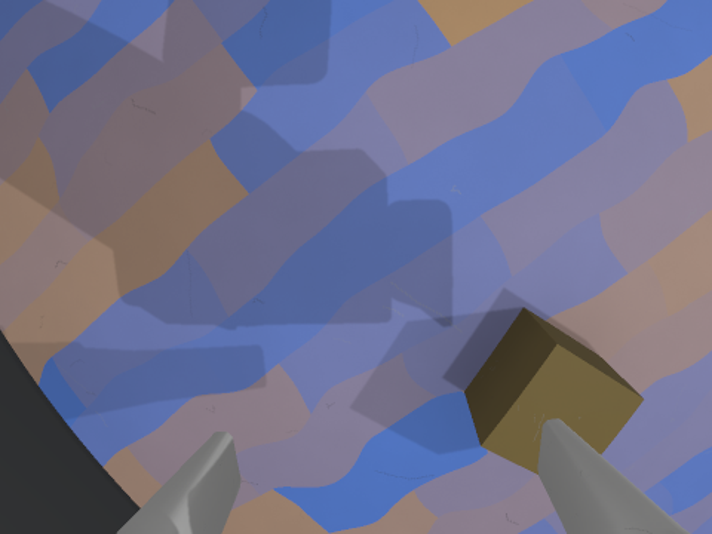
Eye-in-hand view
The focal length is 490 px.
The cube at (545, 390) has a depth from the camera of 14.7 cm.
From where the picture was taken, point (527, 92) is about 16.9 cm away.
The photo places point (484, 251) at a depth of 18.3 cm.
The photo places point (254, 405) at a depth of 20.3 cm.
